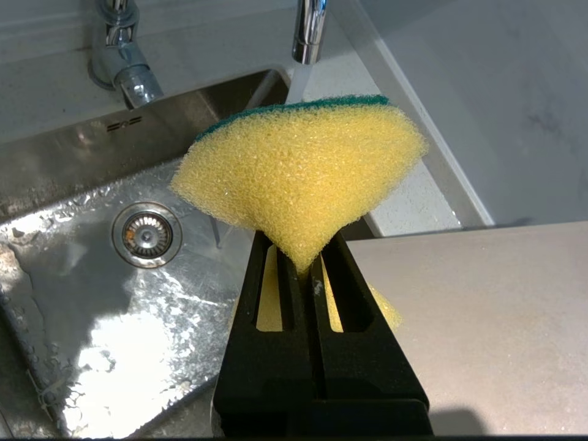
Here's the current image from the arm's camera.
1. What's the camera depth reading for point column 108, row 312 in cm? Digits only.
56.6
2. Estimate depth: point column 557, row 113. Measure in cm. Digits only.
48.6
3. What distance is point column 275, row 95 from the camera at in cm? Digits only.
57.6
